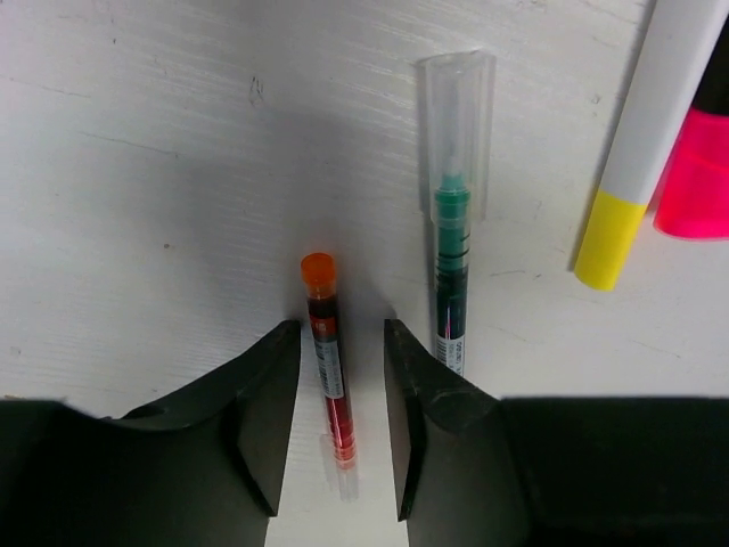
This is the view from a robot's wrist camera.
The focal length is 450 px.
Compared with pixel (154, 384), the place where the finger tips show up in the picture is higher.
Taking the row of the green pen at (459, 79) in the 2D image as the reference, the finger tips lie below it.
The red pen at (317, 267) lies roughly 2.9 cm from the fingertips.
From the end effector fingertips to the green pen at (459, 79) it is 8.4 cm.
